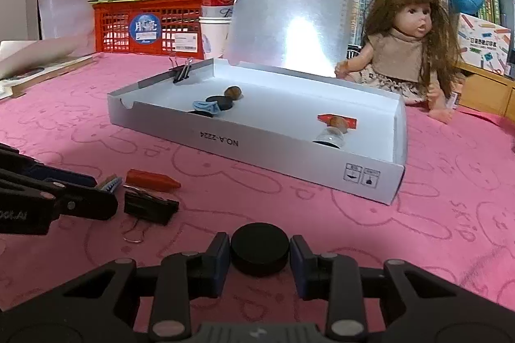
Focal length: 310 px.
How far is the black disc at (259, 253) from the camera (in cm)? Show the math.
Real span ≈ 2.8 cm
Opposite edges: (259, 222), (259, 277)
Apparent span = 277 - 222 = 55 px
Distance from the camera = focal length × real span / apparent span = 310 × 2.8 / 55 = 15.8 cm
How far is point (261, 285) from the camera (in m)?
0.151
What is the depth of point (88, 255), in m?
0.163
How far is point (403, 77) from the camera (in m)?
0.460
